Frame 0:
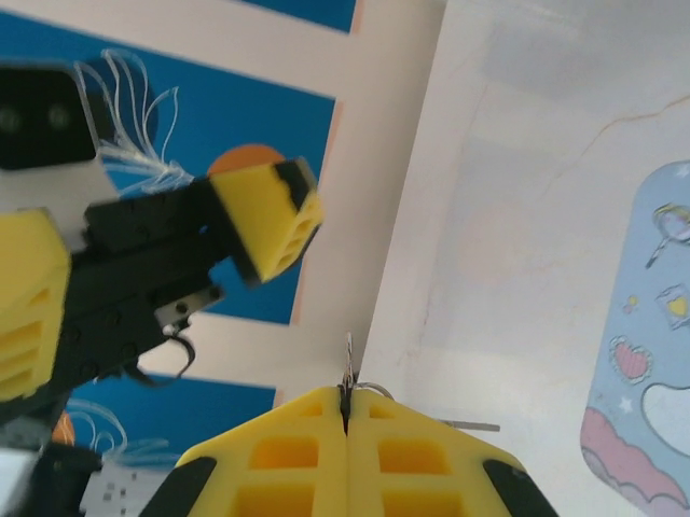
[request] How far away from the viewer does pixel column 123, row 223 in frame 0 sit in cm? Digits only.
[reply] 18.7
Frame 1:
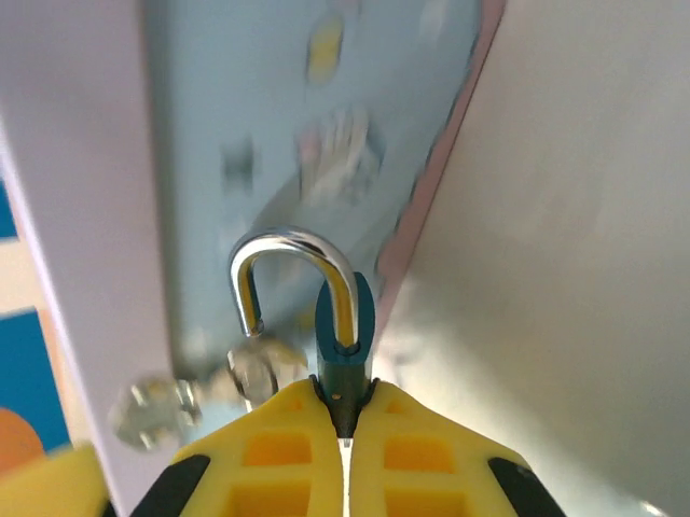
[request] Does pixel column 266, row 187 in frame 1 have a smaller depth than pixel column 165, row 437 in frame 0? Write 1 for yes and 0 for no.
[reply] 1
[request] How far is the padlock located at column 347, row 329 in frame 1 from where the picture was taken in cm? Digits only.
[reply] 7.1
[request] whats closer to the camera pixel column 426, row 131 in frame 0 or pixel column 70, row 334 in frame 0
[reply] pixel column 70, row 334 in frame 0
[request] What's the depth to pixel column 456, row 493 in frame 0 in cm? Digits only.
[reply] 5.8
